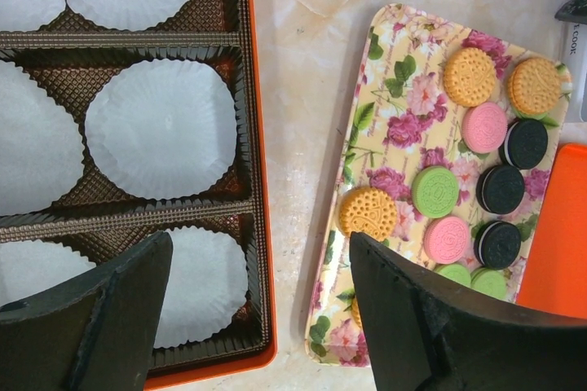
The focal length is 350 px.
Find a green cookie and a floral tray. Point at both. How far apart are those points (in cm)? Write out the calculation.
Green cookie: pixel (434, 185), depth ≈ 30.1 cm
Floral tray: pixel (403, 138), depth ≈ 29.8 cm
Gap in the image plane ≈ 4.8 cm
Depth gap = 30.1 - 29.8 = 0.3 cm
Distance = sqrt(gap in the image plane^2 + depth gap^2) = sqrt(4.8^2 + 0.3^2) = 4.8 cm
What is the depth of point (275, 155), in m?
0.276
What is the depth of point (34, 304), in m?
0.077
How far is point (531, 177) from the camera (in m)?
0.335
